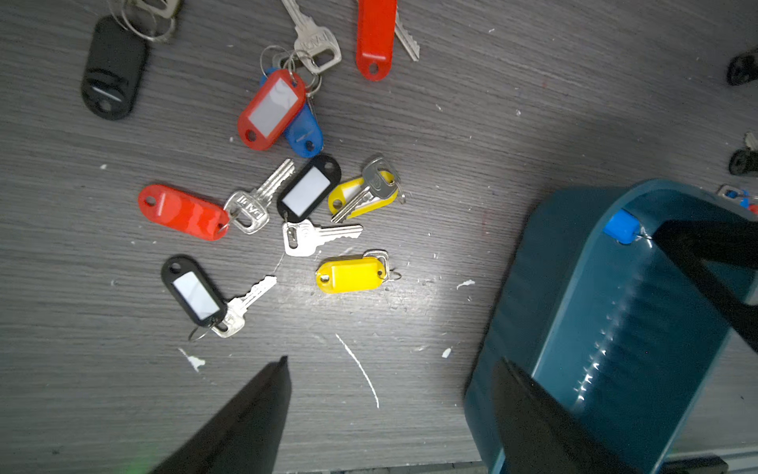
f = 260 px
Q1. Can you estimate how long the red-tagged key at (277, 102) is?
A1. 1.9 inches

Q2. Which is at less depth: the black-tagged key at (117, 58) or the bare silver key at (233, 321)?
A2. the black-tagged key

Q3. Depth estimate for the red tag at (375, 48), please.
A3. 6.2 inches

